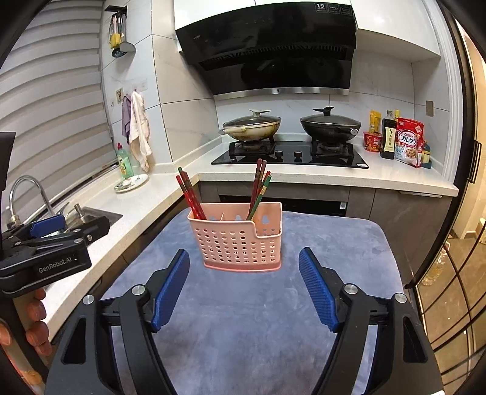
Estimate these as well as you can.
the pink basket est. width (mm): 178
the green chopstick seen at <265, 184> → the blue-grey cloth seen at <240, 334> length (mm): 285
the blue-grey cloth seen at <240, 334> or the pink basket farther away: pink basket
